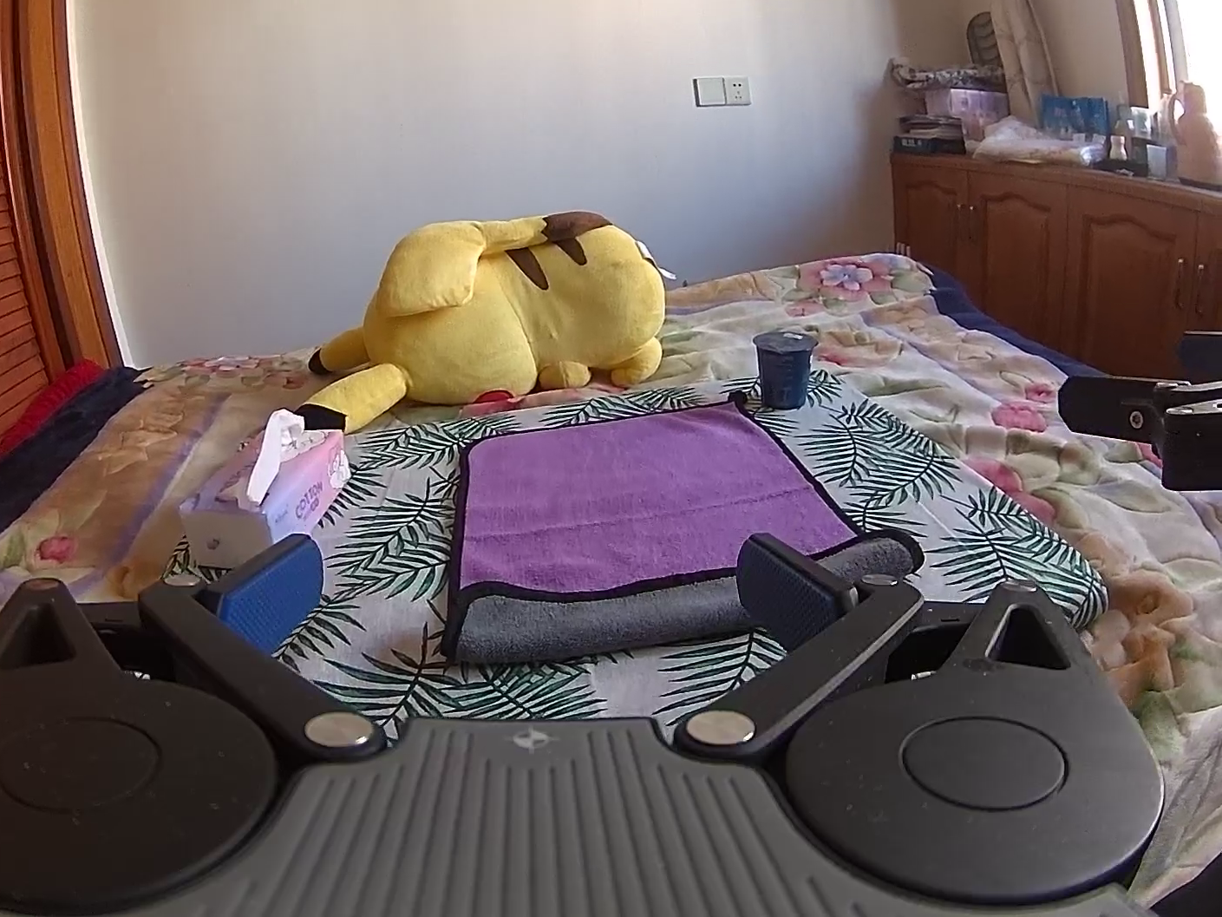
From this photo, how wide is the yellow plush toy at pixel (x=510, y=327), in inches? 8.8 inches.
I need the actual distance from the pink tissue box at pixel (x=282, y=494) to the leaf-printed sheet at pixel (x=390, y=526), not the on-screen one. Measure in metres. 0.093 metres.
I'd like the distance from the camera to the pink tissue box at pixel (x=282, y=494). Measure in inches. 18.4 inches.
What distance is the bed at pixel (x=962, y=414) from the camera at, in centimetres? 60.9 centimetres.
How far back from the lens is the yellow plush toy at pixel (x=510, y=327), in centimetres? 79.0 centimetres.
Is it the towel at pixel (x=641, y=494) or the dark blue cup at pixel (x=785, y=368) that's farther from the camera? The dark blue cup.
